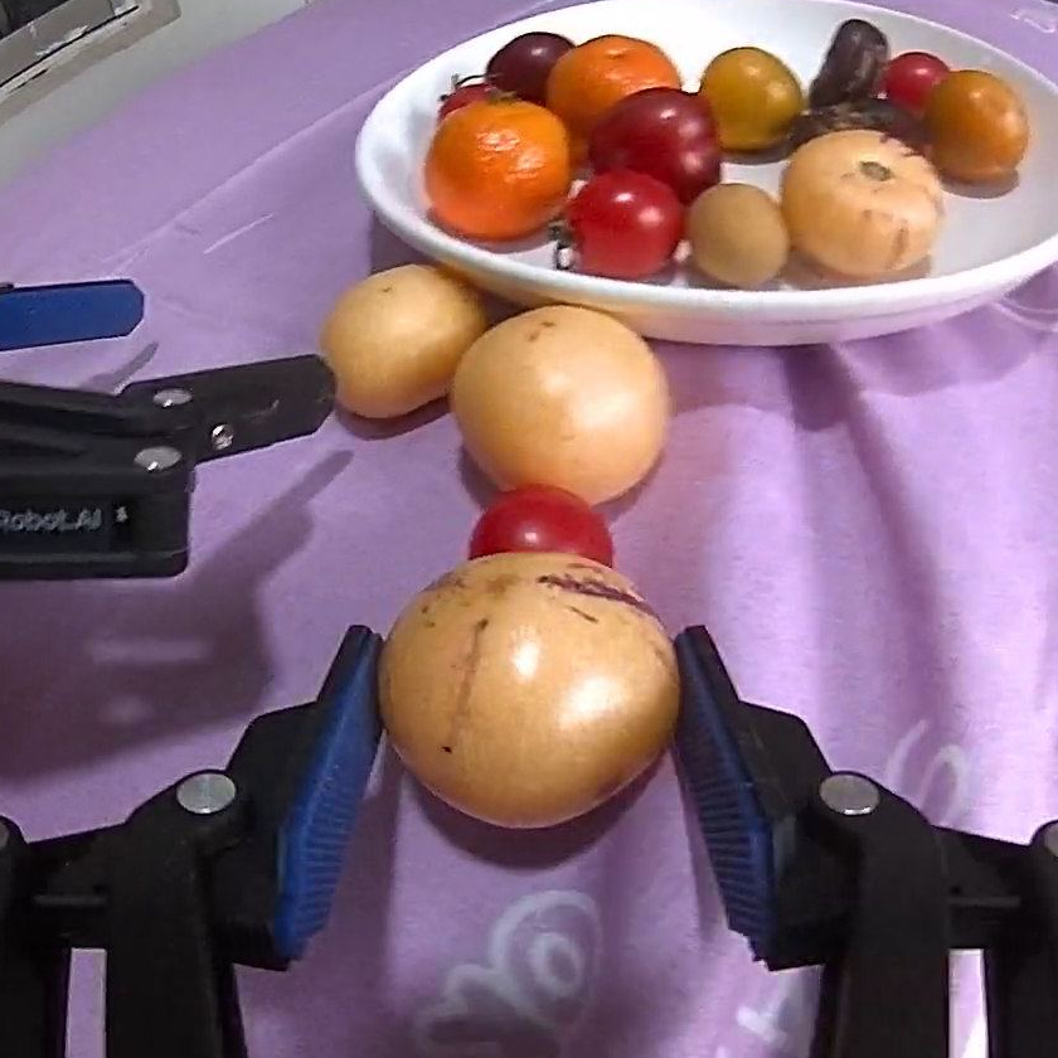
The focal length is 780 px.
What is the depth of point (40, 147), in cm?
105.8
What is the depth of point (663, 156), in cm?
20.2
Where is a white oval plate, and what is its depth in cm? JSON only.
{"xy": [1015, 226], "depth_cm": 19.7}
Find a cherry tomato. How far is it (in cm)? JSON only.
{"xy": [624, 219], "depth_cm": 19.1}
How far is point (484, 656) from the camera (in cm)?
9.8
